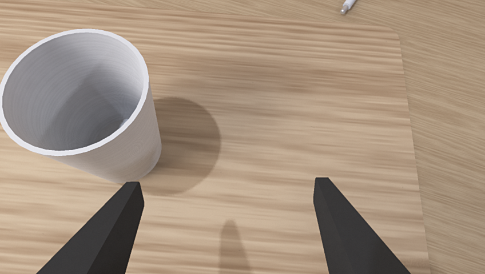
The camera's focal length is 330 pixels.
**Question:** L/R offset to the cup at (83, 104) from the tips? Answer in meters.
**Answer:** left: 0.120m

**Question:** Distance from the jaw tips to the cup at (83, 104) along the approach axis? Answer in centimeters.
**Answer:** 11.4cm

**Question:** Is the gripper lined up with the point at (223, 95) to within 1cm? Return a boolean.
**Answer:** false

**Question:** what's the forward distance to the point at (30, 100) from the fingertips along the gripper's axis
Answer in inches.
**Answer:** 2.9in

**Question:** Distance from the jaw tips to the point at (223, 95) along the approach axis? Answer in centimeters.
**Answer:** 16.7cm

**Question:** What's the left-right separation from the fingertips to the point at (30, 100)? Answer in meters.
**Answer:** left: 0.134m

